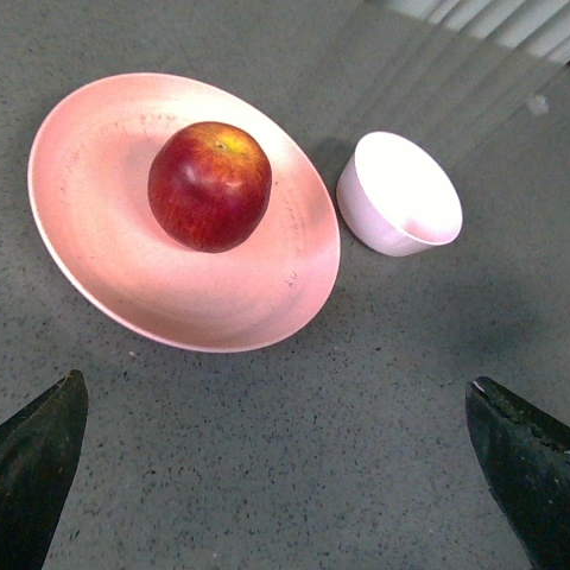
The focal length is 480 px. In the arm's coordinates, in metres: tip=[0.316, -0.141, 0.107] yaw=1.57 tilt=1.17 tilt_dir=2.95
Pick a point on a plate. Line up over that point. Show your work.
Plate: at (238, 299)
Going straight down, the gripper lands at: (95, 514)
Offset right in the picture ~ 0.070 m
Offset up in the picture ~ 0.138 m
Picture right, in the arm's axes = (cos(yaw), sin(yaw)) = (cos(1.57), sin(1.57)) = (0.001, 1.000)
Picture up, in the arm's axes = (-sin(yaw), cos(yaw)) = (-1.000, 0.001)
Move = offset right * picture right + offset up * picture up = 0.070 * (0.001, 1.000) + 0.138 * (-1.000, 0.001) = (-0.138, 0.070) m
Goal = tip + move = (0.316, -0.141) + (-0.138, 0.070) = (0.178, -0.071) m
Distance to move = sqrt((-0.138)**2 + 0.070**2) = 0.155 m
Lined up before the move (within 0.02 m)? 0.155 >= 0.02, so no
